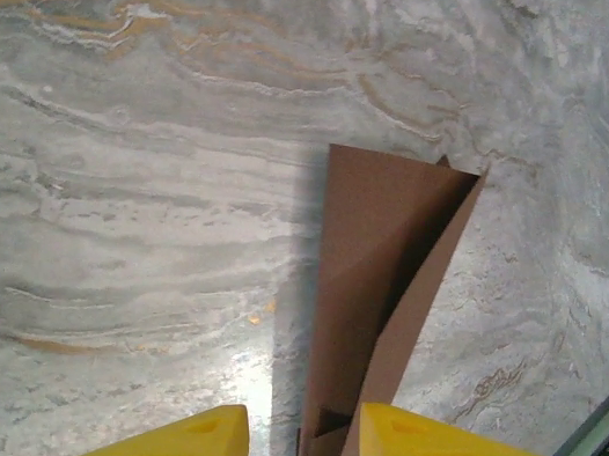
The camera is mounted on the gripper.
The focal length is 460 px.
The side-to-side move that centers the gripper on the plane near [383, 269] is 0.03 meters right.
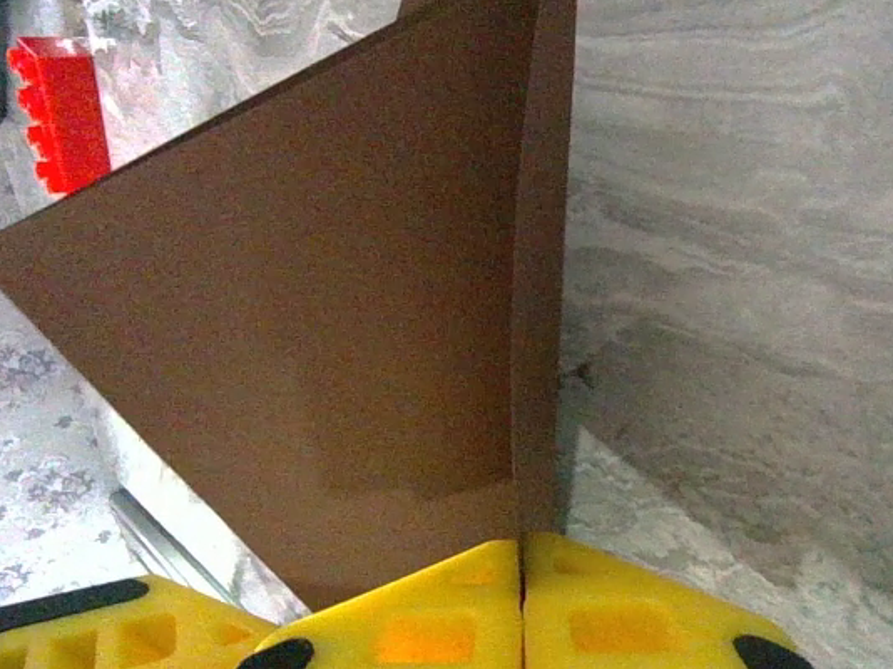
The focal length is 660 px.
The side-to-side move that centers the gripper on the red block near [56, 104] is 0.19 meters left.
